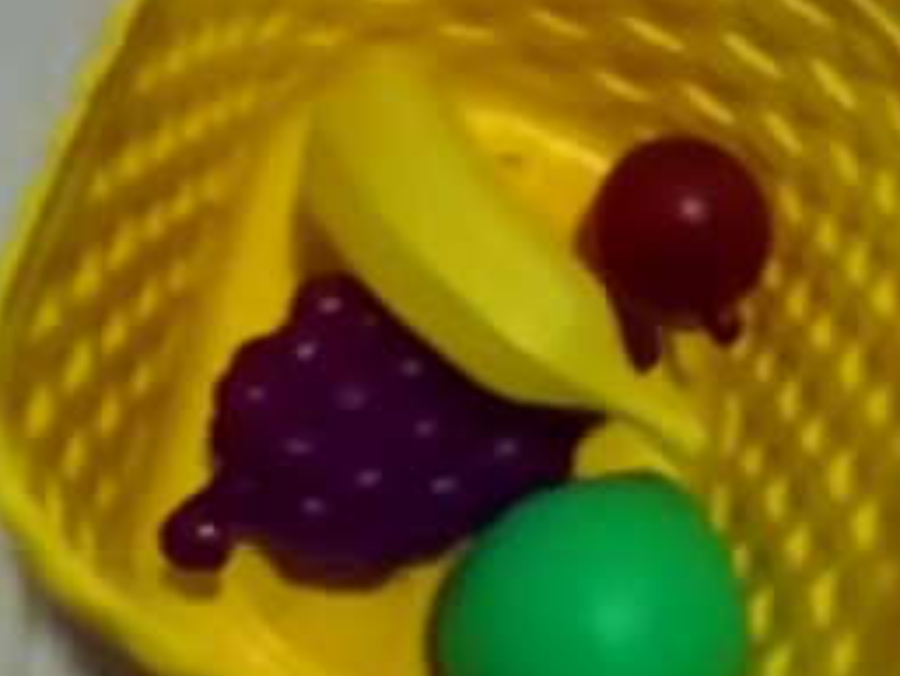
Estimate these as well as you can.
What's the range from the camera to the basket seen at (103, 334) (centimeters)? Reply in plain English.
In this image, the depth of the basket seen at (103, 334) is roughly 26.0 cm.
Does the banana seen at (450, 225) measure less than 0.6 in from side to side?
No.
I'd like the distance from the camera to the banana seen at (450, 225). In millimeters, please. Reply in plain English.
The estimated depth of the banana seen at (450, 225) from the camera is 262 mm.
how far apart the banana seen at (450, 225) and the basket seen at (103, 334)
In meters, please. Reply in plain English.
Taking depth into account, the banana seen at (450, 225) and the basket seen at (103, 334) are 0.071 m apart.
